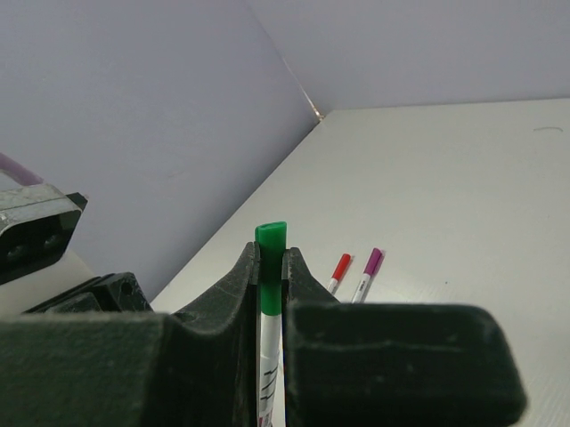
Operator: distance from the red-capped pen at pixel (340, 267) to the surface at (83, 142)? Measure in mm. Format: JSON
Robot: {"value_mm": 511}
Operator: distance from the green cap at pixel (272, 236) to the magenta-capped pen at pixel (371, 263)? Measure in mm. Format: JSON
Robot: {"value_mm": 350}
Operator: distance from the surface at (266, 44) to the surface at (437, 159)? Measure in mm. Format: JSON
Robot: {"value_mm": 491}
